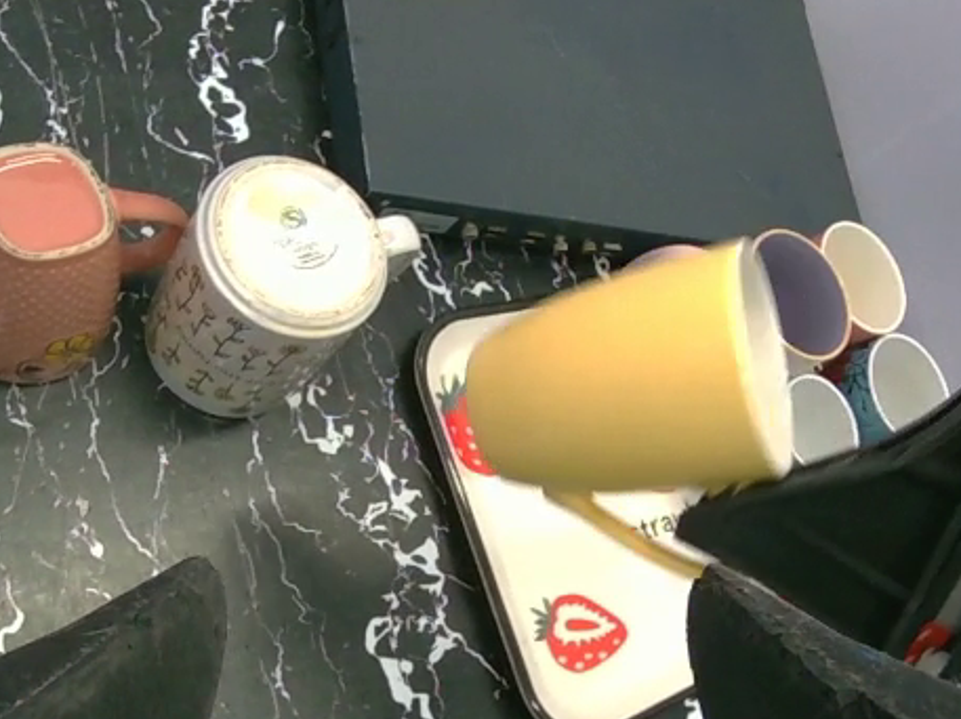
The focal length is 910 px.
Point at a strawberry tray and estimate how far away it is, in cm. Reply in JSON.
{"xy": [591, 608], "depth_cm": 55.4}
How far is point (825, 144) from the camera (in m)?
0.738
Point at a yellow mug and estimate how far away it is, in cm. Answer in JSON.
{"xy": [629, 381], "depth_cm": 29.3}
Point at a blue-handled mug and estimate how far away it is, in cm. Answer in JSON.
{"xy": [894, 385], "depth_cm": 61.3}
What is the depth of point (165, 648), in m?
0.120
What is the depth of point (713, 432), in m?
0.285
